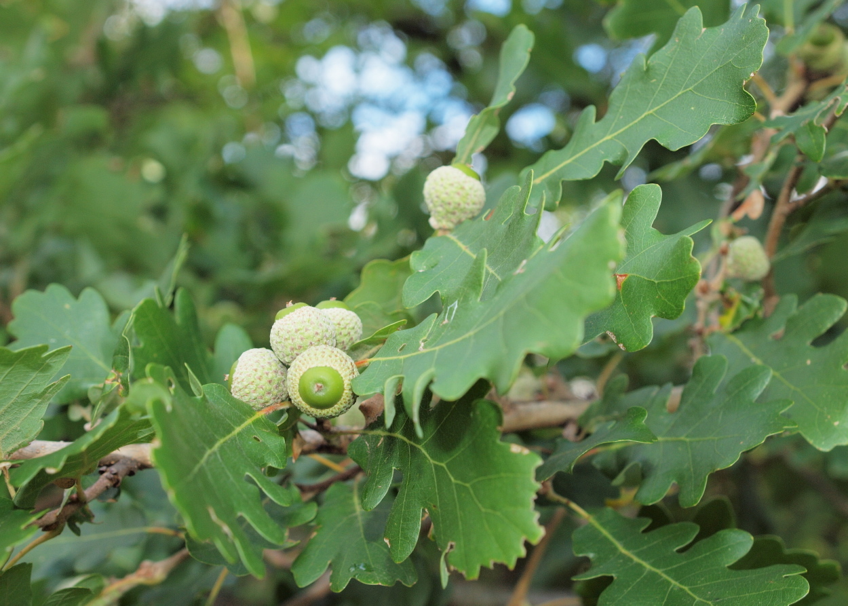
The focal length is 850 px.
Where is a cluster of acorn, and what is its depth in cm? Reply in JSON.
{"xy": [302, 362], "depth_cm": 17.2}
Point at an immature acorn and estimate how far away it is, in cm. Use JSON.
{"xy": [322, 382], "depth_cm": 16.8}
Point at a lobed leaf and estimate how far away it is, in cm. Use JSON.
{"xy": [501, 318], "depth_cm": 14.2}
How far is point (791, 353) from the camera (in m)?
0.21
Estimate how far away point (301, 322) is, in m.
0.18
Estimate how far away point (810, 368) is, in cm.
20.1
